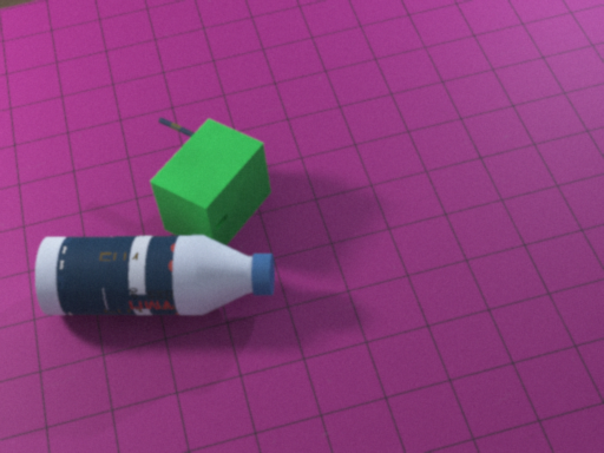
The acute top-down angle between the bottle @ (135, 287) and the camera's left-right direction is 3°.
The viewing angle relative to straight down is 38°.
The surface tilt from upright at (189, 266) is 68°.
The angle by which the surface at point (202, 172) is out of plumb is 90°.
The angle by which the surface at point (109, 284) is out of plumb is 42°.
